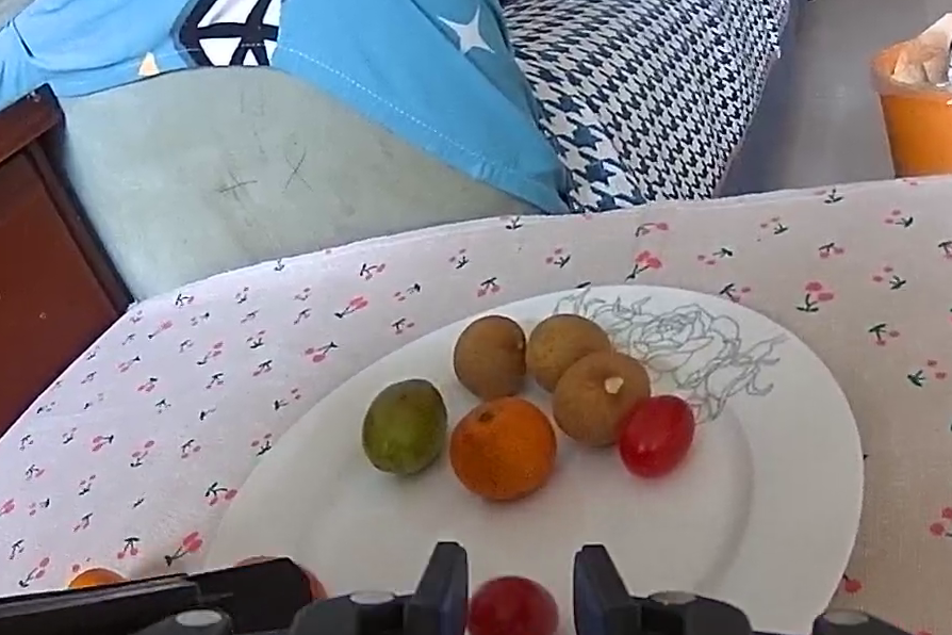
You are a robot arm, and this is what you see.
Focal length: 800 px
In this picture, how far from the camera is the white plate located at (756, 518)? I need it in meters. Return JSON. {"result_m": 0.194}
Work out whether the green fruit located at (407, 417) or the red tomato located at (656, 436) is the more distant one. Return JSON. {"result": "green fruit"}
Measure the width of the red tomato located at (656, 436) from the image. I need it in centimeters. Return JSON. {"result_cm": 2.5}
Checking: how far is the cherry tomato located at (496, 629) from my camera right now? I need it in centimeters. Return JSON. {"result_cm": 17.8}
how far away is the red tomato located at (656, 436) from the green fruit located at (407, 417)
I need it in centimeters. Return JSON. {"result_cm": 8.4}
